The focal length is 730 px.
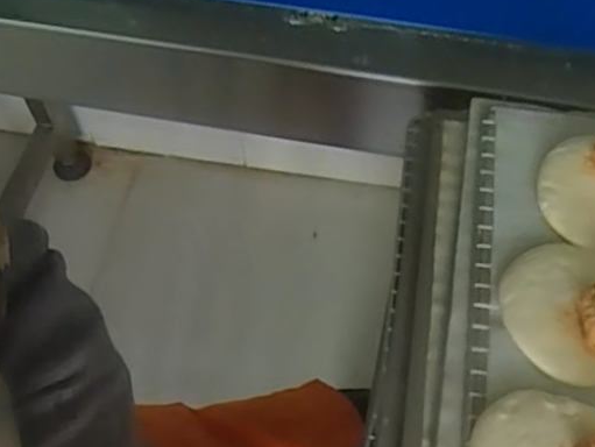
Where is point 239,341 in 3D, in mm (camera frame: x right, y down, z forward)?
(-111, 226, 1383)

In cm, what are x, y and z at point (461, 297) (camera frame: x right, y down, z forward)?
(10.1, 4.6, 44.3)

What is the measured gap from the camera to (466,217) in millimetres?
467

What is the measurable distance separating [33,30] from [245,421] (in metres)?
0.391

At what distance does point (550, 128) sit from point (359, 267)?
90.3cm

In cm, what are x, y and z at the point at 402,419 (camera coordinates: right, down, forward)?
(6.2, 11.6, 42.2)

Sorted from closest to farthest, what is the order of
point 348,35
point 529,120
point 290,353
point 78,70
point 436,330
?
point 436,330
point 529,120
point 348,35
point 78,70
point 290,353

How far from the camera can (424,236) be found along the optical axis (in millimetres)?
479

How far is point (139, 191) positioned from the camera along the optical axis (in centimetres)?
151.7

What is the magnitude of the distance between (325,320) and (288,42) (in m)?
0.814

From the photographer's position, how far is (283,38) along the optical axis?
2.054ft

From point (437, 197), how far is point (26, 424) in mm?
297

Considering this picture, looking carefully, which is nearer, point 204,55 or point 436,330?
point 436,330

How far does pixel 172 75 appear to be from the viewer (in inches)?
26.14

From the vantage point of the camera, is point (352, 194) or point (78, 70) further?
point (352, 194)

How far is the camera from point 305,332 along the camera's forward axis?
1.374 metres

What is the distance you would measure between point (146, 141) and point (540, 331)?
1215mm

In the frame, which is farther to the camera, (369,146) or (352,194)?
(352,194)

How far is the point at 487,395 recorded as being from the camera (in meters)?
0.407

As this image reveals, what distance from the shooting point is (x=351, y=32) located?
24.47 inches

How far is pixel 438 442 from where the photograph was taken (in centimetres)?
40.2

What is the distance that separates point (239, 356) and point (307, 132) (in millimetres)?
759

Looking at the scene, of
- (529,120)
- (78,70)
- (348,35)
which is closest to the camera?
(529,120)
